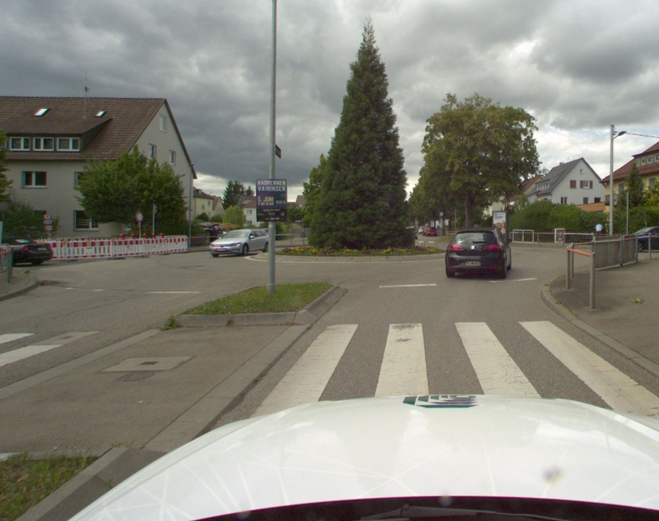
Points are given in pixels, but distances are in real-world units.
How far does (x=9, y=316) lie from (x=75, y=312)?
3.29ft

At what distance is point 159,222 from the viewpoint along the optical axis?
3494 centimetres

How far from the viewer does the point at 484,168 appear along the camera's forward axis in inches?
1559

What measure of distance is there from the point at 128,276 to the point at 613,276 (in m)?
15.3

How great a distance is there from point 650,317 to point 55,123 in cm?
4538

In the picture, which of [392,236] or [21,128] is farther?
[21,128]

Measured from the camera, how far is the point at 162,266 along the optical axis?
2040 cm

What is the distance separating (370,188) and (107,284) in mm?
11799

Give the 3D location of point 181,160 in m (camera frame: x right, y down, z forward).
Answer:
(-13.31, -9.53, 46.23)

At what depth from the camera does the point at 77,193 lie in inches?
1532

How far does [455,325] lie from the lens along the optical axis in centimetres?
658

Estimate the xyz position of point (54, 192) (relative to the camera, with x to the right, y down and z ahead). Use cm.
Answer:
(-1991, -528, 3926)

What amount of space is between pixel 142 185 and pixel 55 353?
29.3 metres

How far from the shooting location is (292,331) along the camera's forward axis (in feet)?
22.7

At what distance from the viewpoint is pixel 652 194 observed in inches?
1210

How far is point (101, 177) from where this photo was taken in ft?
110

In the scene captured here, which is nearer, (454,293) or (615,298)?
(615,298)

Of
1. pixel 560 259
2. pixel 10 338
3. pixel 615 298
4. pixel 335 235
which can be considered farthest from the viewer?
pixel 335 235

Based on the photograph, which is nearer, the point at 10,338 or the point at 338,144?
the point at 10,338

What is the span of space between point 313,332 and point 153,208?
2827 centimetres

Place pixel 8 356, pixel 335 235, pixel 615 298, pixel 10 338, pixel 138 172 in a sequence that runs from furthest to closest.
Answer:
pixel 138 172 > pixel 335 235 > pixel 10 338 > pixel 615 298 > pixel 8 356

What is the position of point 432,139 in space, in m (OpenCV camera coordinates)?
(11.32, -12.93, 46.35)

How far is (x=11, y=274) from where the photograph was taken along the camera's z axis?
54.0 feet
